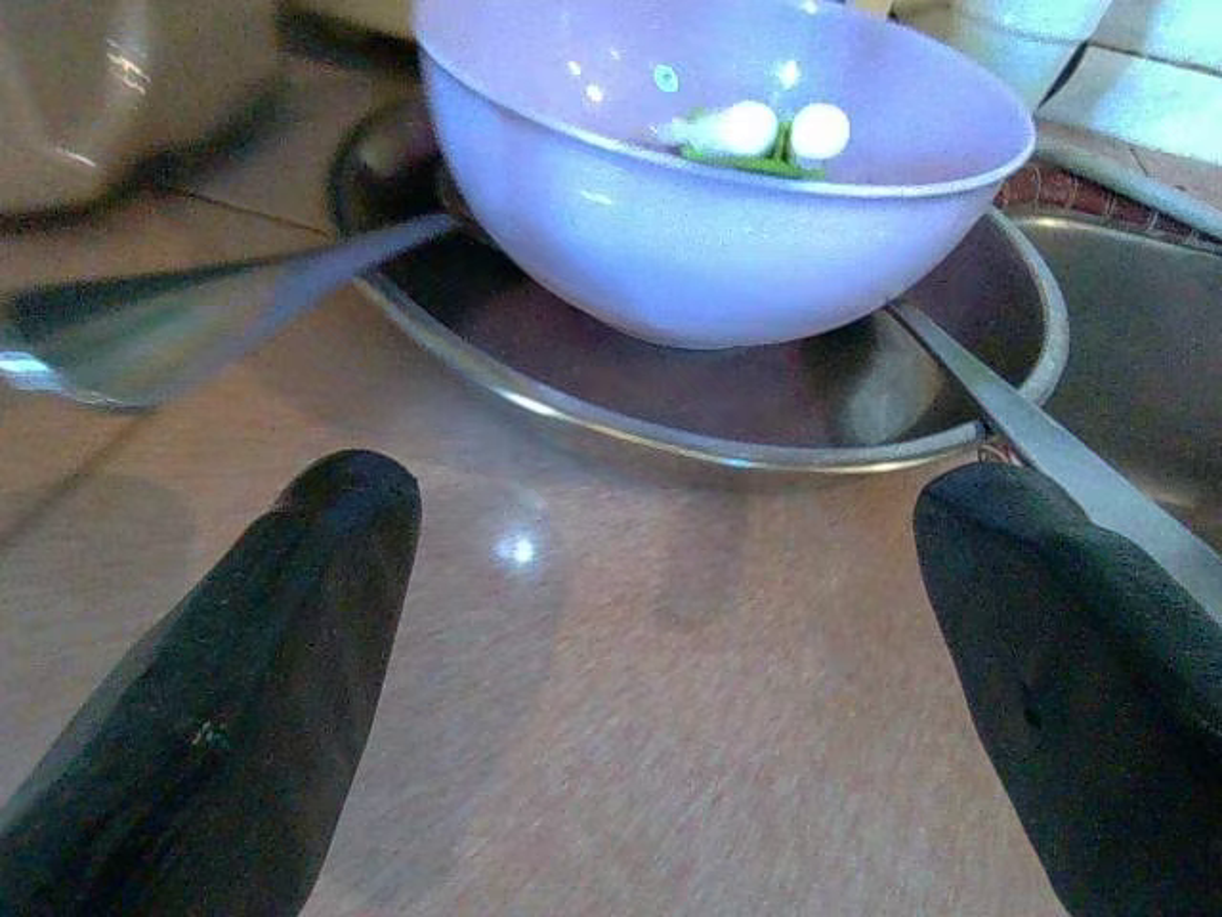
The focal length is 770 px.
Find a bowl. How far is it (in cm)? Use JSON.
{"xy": [726, 213], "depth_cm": 12.7}
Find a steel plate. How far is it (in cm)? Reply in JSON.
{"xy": [764, 409], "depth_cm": 19.1}
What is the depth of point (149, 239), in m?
0.19
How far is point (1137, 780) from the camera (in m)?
0.06
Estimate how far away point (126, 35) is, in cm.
17.2
